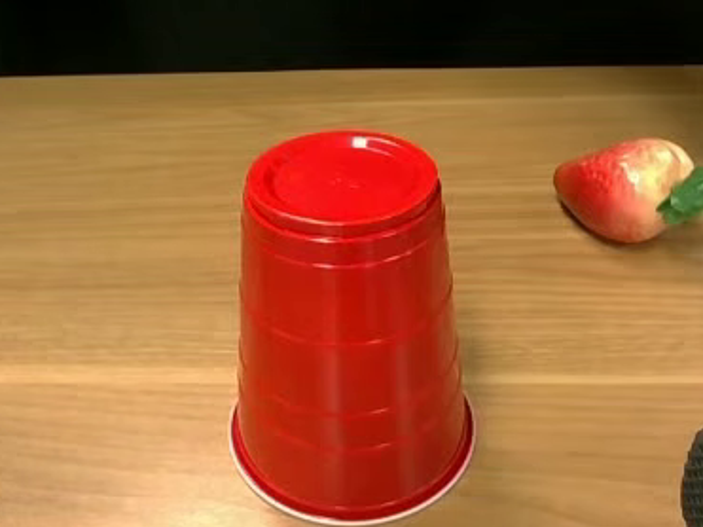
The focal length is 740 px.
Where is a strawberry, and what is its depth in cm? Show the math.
Location: (630, 190)
Endpoints: (572, 213), (700, 167)
Size in the image = sqrt((700 - 572)^2 + (213 - 167)^2) = 136 px
True size ≈ 6.6 cm
Depth = focal length * true size / size in the image = 740 * 6.6 / 136 = 35.9 cm
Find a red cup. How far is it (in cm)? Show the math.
Location: (351, 417)
Endpoints: (352, 133), (352, 524)
Size in the image = 524 - 133 = 391 px
True size ≈ 13.5 cm
Depth = focal length * true size / size in the image = 740 * 13.5 / 391 = 25.5 cm
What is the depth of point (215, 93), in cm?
58.3
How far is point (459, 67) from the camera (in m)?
0.66
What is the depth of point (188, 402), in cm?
30.7
